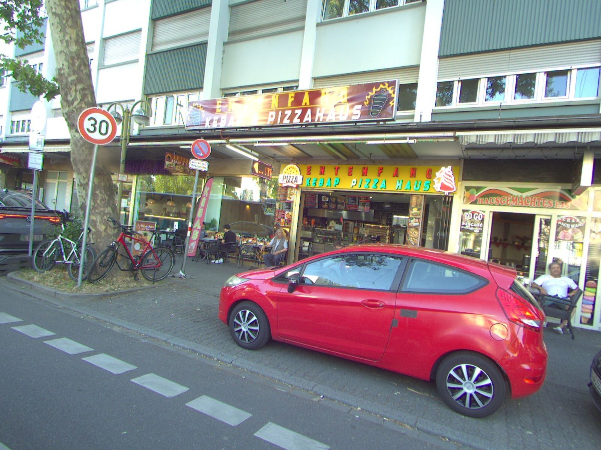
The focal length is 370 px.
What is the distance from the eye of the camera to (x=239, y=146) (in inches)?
382

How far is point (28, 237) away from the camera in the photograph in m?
7.89

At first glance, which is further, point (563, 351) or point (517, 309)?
point (563, 351)

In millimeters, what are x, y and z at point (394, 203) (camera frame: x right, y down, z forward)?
(3900, -868, 15587)

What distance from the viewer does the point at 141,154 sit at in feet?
43.9

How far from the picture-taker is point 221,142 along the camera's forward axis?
9736 mm

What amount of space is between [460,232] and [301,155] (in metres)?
4.65

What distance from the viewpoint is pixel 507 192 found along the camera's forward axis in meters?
8.51

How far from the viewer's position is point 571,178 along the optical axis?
7.96 meters

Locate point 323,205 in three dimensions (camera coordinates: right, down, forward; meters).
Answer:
(0.89, -0.73, 14.33)

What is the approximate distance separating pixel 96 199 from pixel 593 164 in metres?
8.82

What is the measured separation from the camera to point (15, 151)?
15.0 m

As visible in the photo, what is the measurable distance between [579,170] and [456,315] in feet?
18.4

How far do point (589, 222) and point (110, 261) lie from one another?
9439 mm

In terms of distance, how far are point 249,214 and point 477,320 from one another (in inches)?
453

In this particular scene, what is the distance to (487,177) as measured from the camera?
8.71m

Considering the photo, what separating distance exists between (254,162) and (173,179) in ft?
19.4

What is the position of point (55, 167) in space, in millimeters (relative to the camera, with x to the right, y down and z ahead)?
(-11716, -2670, 17431)

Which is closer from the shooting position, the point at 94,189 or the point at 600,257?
the point at 94,189

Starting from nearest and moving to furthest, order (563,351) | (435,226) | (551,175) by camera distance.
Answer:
(563,351) < (551,175) < (435,226)

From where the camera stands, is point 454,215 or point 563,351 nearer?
point 563,351

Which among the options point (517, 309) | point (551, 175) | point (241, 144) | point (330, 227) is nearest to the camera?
point (517, 309)

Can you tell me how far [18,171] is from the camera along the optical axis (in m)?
19.6
